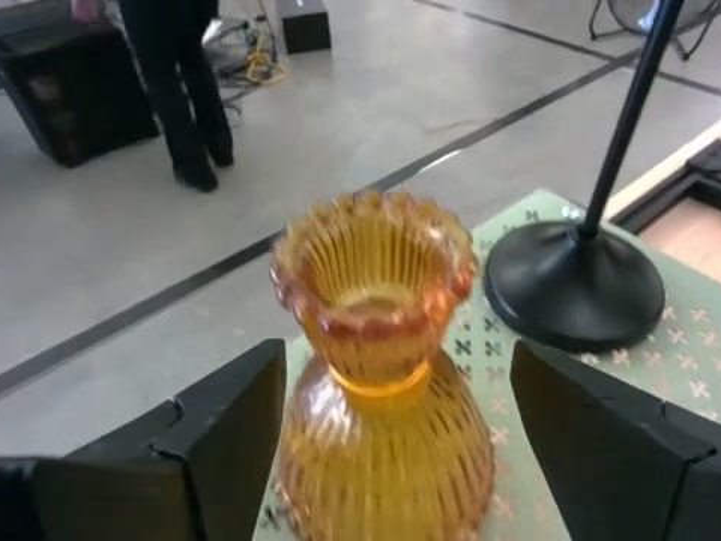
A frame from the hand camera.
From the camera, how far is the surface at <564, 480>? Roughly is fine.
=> approximately 9 cm
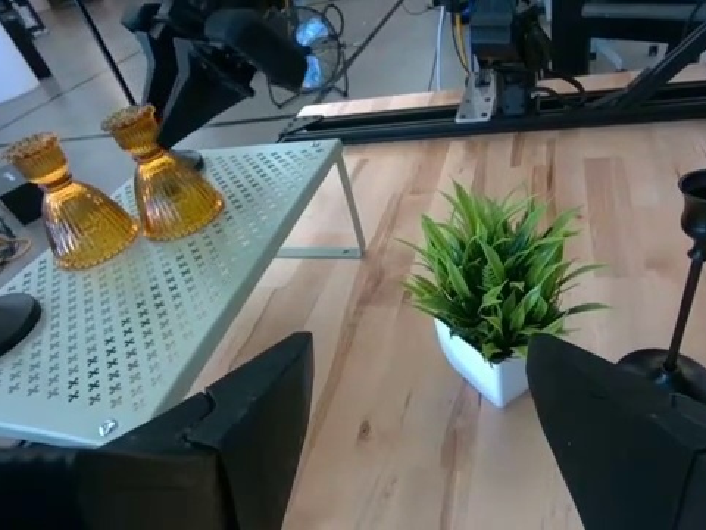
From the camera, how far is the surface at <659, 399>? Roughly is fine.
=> approximately 7 cm
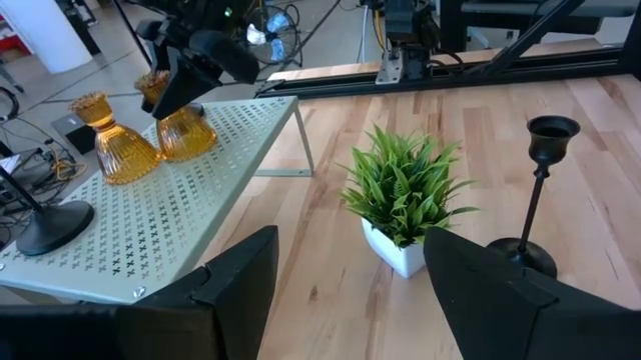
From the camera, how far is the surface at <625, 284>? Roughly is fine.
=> approximately 30 cm
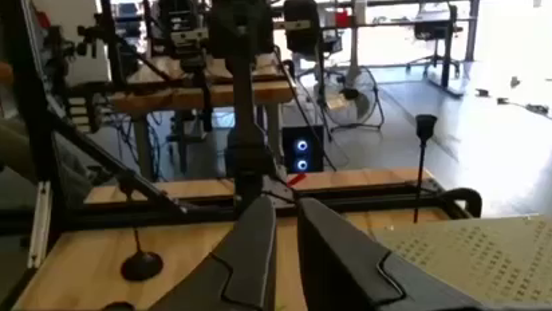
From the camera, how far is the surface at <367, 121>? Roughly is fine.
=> approximately 379 cm
